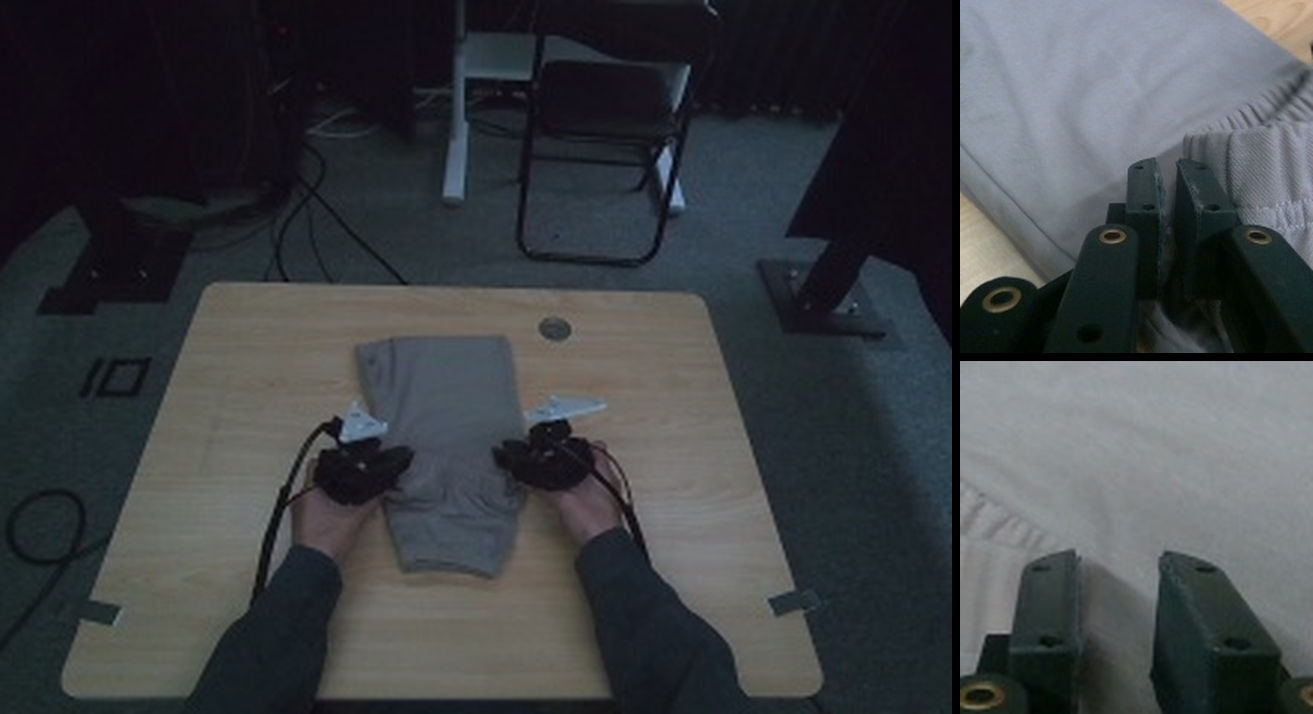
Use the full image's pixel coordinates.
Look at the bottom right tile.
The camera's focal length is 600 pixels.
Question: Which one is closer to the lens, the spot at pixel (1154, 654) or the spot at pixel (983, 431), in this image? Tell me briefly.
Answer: Pretty sure it's the spot at pixel (1154, 654).

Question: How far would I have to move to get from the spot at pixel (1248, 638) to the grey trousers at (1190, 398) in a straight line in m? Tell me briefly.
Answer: The distance is about 0.104 m.

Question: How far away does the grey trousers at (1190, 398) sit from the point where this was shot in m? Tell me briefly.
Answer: It's 0.170 m away.

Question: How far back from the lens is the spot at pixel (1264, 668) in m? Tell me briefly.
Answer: Looks like 0.077 m.

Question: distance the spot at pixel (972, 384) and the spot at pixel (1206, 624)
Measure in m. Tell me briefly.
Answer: 0.124 m or so.

